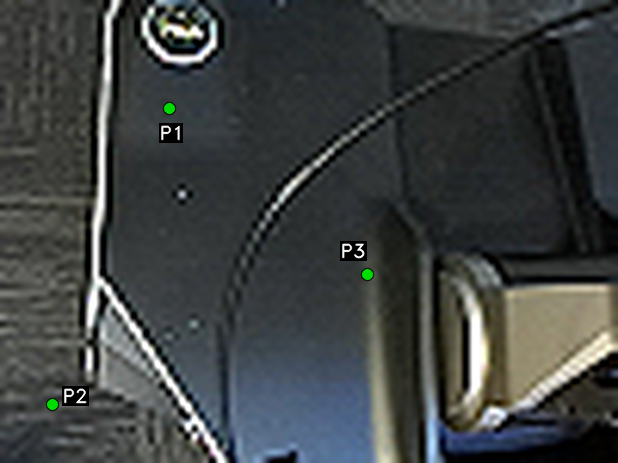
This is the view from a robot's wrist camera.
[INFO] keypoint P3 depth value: 42.4 centimetres
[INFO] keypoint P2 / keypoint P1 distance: 39.0 centimetres
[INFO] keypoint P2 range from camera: 63.5 centimetres
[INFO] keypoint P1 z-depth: 43.2 centimetres
